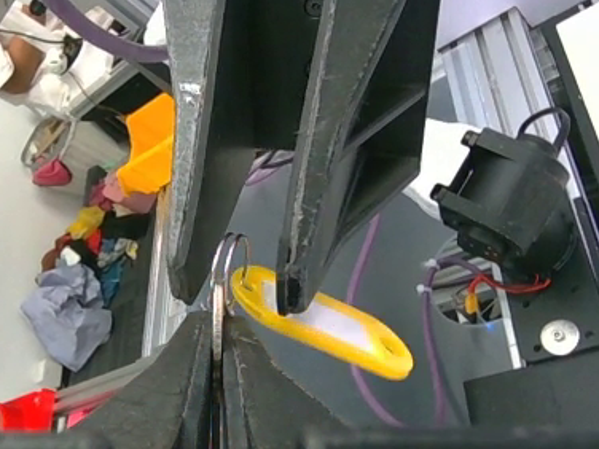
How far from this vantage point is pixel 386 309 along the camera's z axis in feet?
2.127

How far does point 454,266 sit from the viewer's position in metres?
0.612

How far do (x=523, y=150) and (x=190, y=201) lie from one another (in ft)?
1.229

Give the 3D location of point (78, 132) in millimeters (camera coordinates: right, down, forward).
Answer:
(-950, -395, 2630)

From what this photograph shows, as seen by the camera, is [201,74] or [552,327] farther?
[552,327]

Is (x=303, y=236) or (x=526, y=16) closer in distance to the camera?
(x=303, y=236)

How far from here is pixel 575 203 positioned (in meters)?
0.577

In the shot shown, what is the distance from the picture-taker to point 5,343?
7.396 feet

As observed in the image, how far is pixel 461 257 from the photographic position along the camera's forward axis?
61.3cm

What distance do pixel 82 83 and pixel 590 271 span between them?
112.3cm

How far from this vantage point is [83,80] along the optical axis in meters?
1.327

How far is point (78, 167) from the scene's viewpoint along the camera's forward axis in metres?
2.664

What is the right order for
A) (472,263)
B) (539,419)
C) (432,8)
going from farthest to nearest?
(472,263) → (539,419) → (432,8)

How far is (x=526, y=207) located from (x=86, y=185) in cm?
252.9

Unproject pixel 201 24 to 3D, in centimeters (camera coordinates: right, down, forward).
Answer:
(-2.3, -4.7, 14.7)

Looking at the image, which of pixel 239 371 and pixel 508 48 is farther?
pixel 508 48

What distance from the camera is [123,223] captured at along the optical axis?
256.4 cm

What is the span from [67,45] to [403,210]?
939mm

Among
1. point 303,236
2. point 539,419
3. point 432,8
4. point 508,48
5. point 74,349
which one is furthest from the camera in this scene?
point 74,349

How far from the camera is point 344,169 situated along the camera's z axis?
15.5 centimetres

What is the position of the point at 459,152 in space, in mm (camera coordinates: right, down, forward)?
(118, -54, 486)

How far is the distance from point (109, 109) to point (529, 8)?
95.2 centimetres

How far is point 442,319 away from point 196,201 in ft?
1.635
